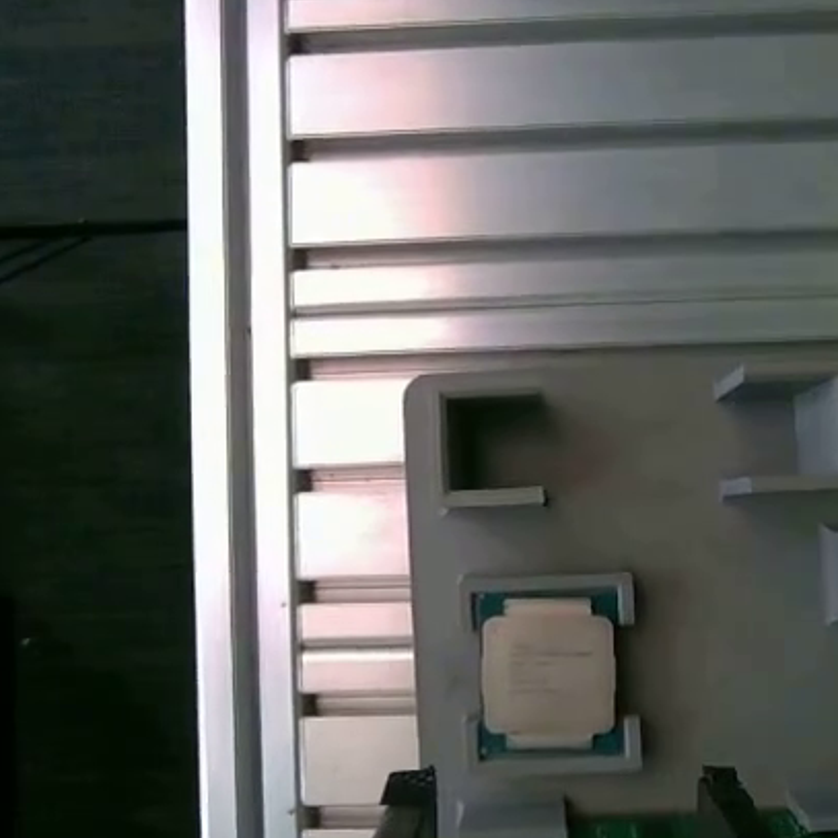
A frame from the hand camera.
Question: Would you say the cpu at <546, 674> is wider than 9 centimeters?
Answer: Nope.

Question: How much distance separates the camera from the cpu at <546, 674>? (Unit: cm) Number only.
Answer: 26.5

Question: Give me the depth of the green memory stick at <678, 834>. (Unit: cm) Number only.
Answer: 26.4

